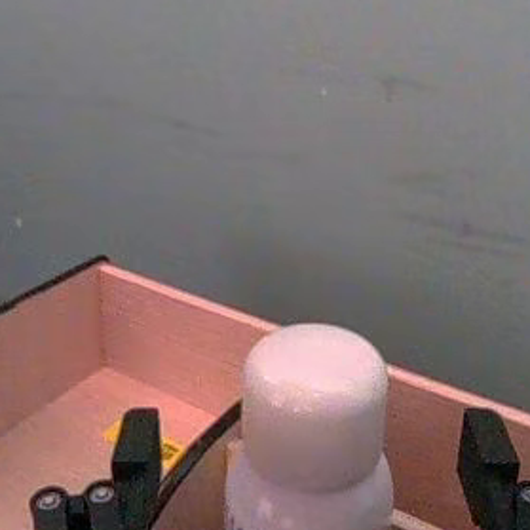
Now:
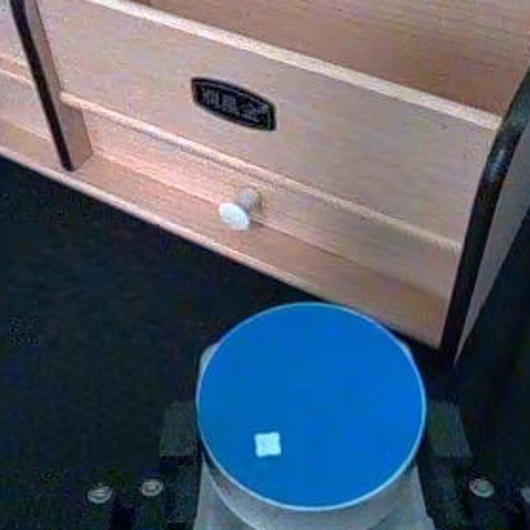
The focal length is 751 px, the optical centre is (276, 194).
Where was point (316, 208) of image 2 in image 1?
out of view
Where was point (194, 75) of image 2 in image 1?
out of view
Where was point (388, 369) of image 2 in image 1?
out of view
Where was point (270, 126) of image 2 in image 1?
out of view
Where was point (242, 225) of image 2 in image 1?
out of view
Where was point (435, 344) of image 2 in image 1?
out of view
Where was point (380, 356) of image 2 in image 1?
out of view
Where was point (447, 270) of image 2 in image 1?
out of view
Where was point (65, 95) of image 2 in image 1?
out of view
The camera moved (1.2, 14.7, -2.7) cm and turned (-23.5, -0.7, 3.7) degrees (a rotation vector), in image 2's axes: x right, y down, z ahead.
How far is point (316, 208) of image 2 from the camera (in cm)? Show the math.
In image 1: out of view, so can't triangulate
Estimated depth: about 25.0 cm
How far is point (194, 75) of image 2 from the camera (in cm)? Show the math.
In image 1: out of view, so can't triangulate
Estimated depth: about 23.4 cm
